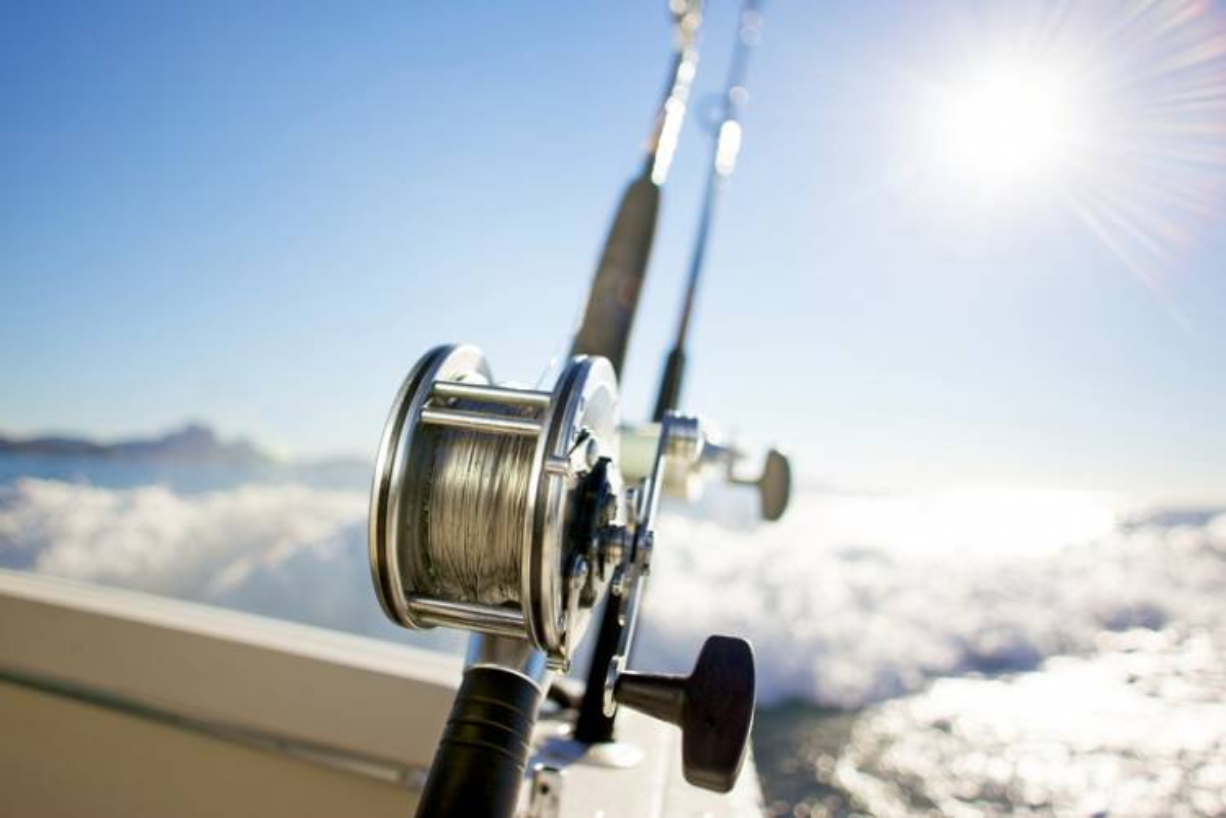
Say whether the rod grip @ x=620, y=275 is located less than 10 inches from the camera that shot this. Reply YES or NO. NO
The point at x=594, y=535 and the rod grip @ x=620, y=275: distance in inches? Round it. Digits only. 10
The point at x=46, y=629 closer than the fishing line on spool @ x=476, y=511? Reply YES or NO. NO
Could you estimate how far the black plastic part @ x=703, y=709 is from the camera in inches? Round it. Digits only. 10
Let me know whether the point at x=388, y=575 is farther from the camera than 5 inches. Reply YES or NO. YES
